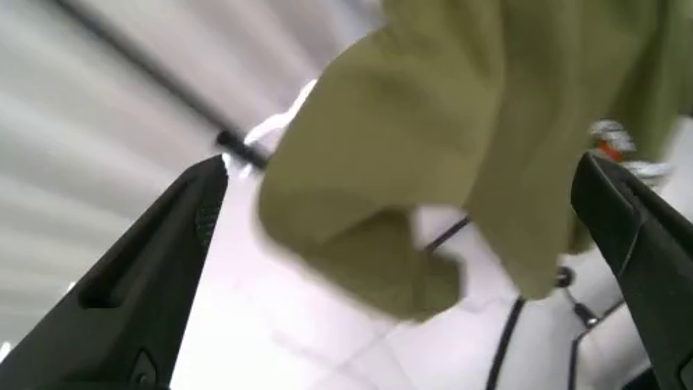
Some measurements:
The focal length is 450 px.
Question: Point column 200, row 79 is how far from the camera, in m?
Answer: 1.310 m

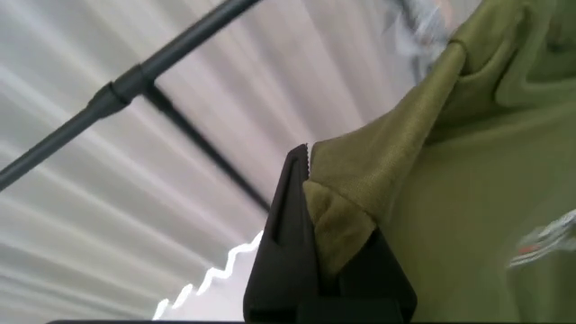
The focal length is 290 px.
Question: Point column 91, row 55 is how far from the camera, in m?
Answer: 0.839 m

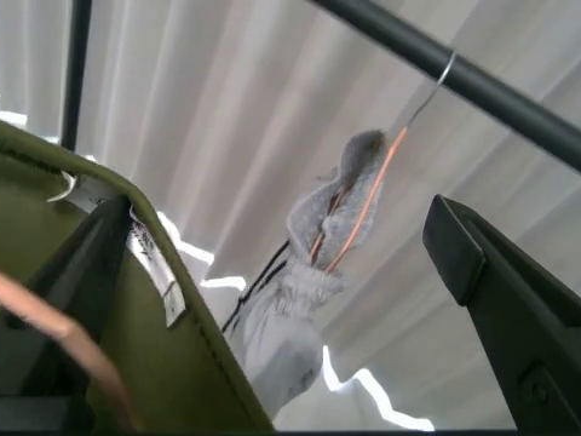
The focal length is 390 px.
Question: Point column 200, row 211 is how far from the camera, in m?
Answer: 1.392 m

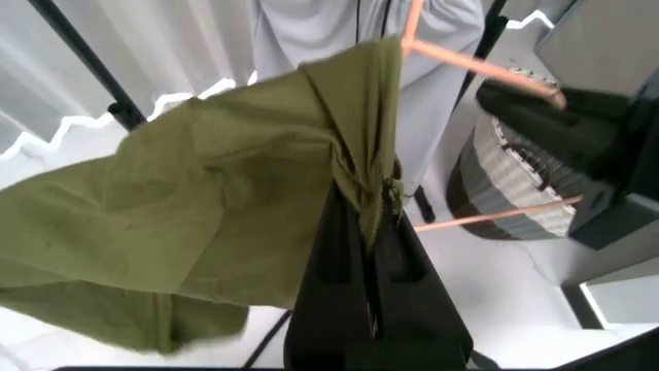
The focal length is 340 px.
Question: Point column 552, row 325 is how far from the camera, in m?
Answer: 1.151 m

